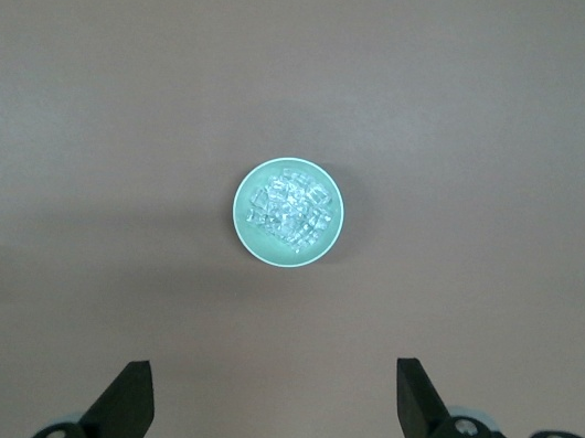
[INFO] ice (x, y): (290, 207)
